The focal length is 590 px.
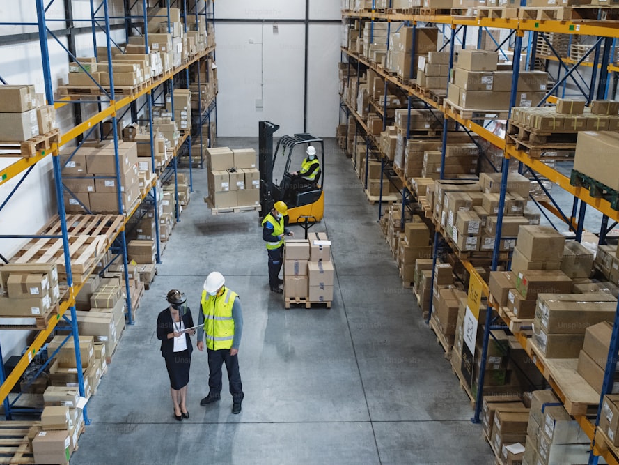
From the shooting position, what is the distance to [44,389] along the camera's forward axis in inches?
290

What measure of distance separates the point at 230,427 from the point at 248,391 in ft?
2.60

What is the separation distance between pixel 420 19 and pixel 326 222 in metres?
6.04

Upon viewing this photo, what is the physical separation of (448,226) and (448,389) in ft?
7.35

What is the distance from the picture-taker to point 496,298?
6.42 metres

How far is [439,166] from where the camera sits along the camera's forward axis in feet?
34.3

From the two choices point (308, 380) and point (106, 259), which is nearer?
point (308, 380)

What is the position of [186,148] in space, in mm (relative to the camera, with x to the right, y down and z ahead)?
(-3976, -2710, 19004)

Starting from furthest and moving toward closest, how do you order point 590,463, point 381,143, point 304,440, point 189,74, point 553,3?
point 189,74 > point 381,143 > point 304,440 > point 553,3 > point 590,463

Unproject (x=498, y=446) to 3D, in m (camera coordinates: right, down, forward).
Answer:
(2.10, 2.38, 6.60)

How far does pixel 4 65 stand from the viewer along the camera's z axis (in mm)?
7367

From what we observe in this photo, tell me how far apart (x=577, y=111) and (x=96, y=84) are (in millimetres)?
6730

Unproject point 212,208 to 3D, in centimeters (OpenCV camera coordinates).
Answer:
(-227, -57, 1368)

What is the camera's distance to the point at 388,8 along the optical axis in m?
12.5

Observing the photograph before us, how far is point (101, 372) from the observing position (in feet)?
26.4

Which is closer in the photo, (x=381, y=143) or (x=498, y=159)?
(x=498, y=159)

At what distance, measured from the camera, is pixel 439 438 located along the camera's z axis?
23.4 feet

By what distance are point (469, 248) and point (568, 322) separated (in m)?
2.62

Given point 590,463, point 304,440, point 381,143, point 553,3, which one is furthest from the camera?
point 381,143

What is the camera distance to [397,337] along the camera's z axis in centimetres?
944

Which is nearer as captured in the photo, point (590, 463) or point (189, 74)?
point (590, 463)

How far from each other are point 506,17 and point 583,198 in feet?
8.10

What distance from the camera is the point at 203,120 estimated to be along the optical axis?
19762mm
